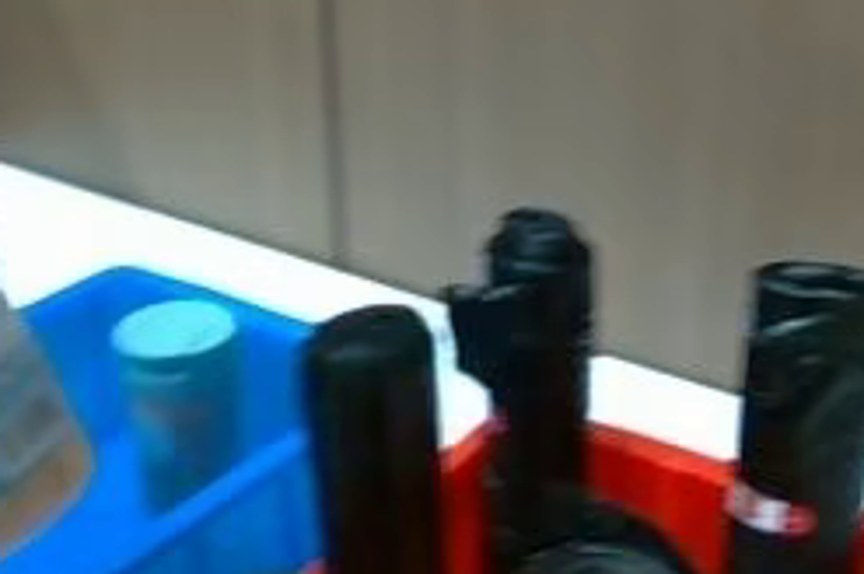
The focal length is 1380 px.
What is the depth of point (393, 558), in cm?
40.3
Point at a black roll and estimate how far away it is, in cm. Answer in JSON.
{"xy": [369, 365], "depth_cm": 38.4}
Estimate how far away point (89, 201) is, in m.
0.889
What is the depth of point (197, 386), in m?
0.551
